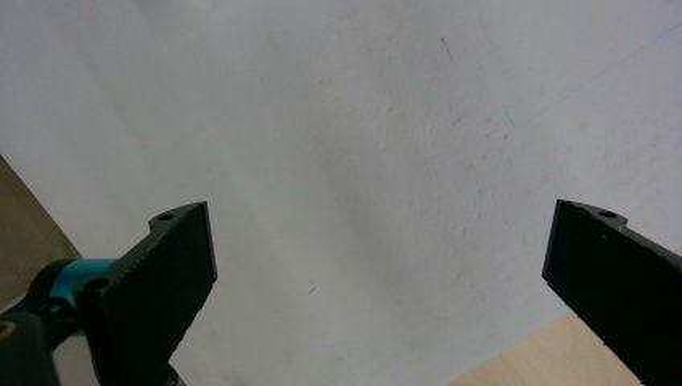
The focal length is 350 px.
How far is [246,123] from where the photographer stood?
7.61 inches

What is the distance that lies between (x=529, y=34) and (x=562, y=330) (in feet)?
0.629

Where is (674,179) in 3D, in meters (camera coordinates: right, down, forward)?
(0.202, -0.008, 0.210)

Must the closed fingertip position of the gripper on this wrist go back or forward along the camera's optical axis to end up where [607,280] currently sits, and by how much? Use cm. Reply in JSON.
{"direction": "back", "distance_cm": 3.6}

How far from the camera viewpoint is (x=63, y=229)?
196mm

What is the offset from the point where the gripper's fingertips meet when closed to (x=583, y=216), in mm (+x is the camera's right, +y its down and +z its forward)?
(50, -1, -28)

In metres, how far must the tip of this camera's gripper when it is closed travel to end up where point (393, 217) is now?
0.096

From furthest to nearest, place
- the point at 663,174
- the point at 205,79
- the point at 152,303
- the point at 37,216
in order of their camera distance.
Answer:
the point at 37,216
the point at 663,174
the point at 205,79
the point at 152,303

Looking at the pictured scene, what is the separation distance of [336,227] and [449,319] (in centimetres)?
9.2

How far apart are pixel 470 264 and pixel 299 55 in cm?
15.7

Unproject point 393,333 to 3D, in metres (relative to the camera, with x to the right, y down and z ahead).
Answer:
(0.033, 0.088, 0.217)

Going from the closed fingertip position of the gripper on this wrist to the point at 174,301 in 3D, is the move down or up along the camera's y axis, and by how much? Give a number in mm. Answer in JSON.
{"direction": "down", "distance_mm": 18}

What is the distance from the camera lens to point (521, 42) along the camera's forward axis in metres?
0.194

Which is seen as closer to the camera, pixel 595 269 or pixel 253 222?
pixel 595 269

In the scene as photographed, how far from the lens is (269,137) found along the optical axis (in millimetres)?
195

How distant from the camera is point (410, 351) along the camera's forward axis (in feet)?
0.719

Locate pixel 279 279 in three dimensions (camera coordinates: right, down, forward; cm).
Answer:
(-3.6, 5.1, 20.8)

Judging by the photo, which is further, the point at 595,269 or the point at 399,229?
the point at 399,229

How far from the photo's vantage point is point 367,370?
0.220 meters

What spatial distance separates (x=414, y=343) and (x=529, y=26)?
19.8 centimetres

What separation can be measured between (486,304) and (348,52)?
17.2cm

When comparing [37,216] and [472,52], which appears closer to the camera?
[472,52]

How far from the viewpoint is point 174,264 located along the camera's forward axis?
0.079 m

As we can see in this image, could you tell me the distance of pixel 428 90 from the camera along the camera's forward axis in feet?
0.641

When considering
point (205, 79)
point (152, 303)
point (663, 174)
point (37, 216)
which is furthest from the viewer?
point (37, 216)

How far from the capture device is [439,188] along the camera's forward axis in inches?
8.04

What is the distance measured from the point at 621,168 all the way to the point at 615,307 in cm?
17.7
